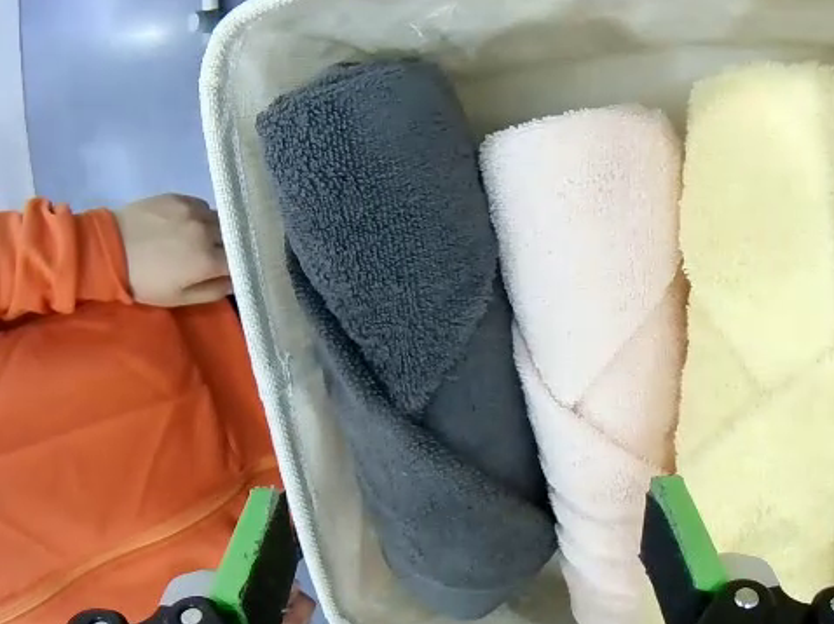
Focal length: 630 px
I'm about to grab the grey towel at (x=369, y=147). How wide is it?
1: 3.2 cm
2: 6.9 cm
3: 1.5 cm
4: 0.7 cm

2

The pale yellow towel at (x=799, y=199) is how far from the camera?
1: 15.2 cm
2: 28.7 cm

1

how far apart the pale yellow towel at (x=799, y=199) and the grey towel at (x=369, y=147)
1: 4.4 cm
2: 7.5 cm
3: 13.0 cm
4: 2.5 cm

3

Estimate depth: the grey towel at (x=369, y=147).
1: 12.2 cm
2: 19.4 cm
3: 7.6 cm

2

